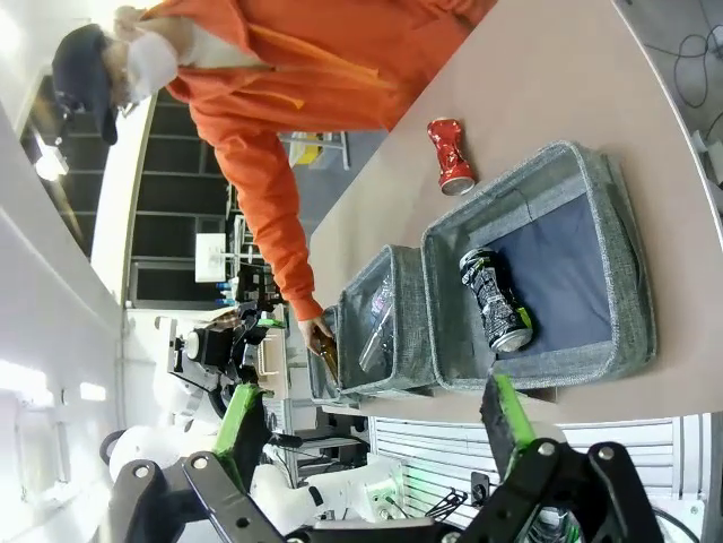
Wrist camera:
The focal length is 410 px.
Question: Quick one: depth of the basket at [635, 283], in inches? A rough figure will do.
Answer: Around 13 inches.

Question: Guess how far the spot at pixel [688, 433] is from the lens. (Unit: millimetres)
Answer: Around 362 millimetres.

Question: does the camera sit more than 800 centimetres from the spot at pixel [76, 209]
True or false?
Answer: False.

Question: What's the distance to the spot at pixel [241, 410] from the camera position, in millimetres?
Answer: Around 121 millimetres.

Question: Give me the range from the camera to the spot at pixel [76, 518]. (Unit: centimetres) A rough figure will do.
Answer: Around 236 centimetres.

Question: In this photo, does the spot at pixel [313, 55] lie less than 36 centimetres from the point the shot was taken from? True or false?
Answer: False.

